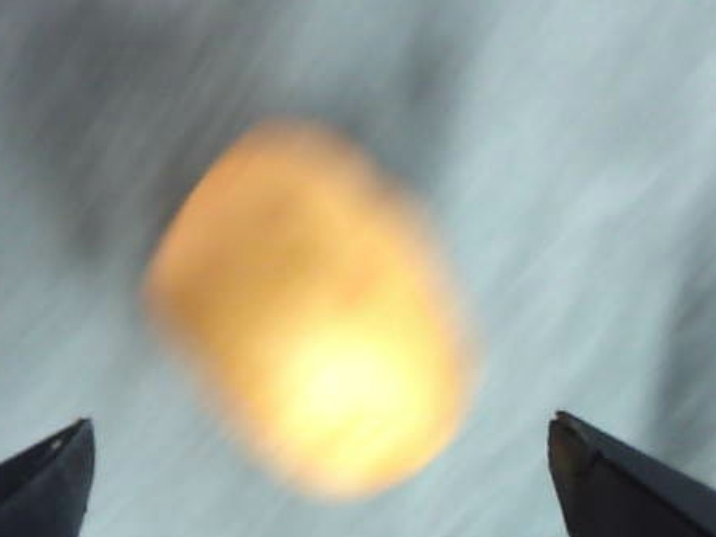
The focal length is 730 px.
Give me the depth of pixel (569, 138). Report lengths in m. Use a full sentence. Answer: Relative to the camera, pixel (569, 138) sits at a depth of 0.261 meters.
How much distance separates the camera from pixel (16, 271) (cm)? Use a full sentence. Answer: The distance between the lens and pixel (16, 271) is 16.7 centimeters.
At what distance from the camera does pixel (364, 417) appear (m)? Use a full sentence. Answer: Pixel (364, 417) is at a depth of 0.164 meters.
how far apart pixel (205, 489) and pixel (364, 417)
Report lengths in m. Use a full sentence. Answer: Going straight from pixel (205, 489) to pixel (364, 417) covers 0.060 meters.
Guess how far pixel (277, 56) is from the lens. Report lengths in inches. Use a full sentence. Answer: The z-distance from the camera to pixel (277, 56) is 7.9 inches.
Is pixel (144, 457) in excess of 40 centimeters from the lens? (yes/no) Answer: No
